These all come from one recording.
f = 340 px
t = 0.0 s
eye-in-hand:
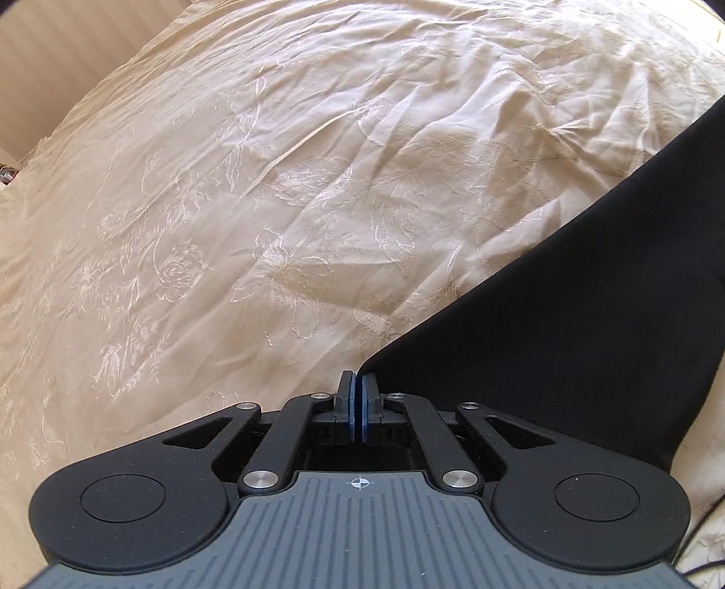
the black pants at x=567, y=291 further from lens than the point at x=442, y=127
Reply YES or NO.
NO
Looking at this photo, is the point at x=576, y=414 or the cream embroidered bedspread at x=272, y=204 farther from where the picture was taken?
cream embroidered bedspread at x=272, y=204
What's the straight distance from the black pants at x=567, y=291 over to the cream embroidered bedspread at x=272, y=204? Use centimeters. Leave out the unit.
20.1
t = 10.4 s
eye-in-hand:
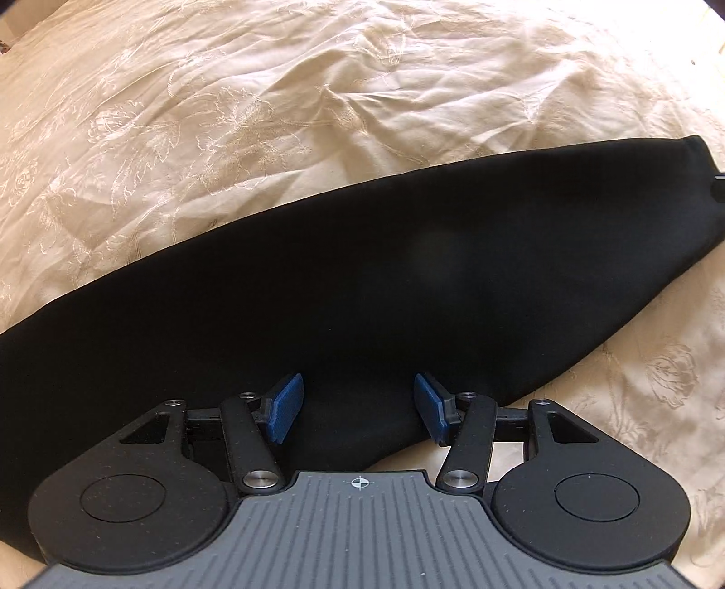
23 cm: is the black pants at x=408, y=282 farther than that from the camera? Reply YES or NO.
NO
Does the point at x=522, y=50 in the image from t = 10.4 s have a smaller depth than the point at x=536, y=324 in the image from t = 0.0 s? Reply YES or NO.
NO
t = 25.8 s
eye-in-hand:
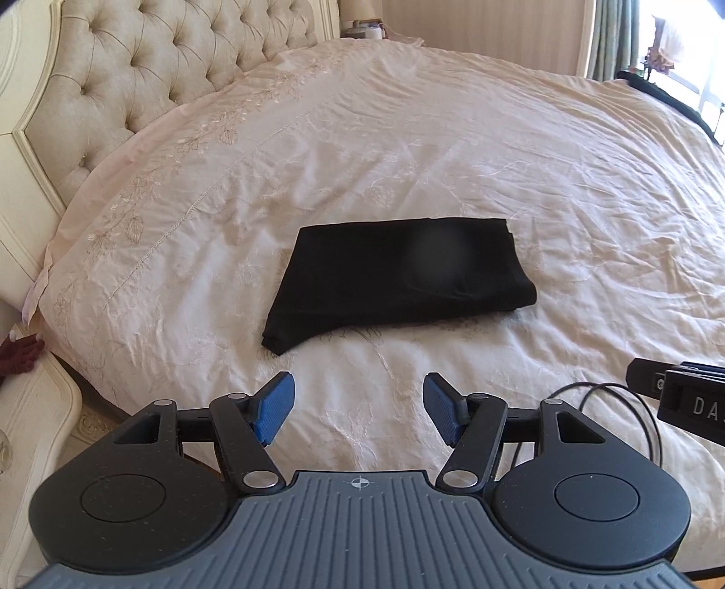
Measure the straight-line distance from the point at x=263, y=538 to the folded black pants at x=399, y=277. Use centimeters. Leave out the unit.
36.8
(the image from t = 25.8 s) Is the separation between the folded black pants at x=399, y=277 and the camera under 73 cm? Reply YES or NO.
YES
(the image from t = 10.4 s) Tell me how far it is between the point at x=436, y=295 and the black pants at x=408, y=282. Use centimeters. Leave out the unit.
1.3
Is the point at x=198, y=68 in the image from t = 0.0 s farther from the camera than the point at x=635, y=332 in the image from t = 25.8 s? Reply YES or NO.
YES
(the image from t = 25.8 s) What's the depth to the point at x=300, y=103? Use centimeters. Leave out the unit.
70.9
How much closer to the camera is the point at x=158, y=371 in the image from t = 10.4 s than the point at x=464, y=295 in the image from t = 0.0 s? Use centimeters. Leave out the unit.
3.3
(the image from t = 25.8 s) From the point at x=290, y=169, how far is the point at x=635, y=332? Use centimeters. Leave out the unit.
62.9
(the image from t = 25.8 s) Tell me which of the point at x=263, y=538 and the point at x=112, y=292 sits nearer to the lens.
point at x=263, y=538
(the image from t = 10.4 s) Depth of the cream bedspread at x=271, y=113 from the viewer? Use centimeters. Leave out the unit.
18.0
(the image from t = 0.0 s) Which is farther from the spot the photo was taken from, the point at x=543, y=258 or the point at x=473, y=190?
point at x=473, y=190
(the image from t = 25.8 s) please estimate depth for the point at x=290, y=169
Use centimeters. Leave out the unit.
58.3
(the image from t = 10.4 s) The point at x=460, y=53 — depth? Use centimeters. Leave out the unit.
20.4
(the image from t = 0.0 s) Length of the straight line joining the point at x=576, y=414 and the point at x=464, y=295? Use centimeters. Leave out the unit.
8.7
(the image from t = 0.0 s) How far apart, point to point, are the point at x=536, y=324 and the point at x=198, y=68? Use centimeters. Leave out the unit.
59.4
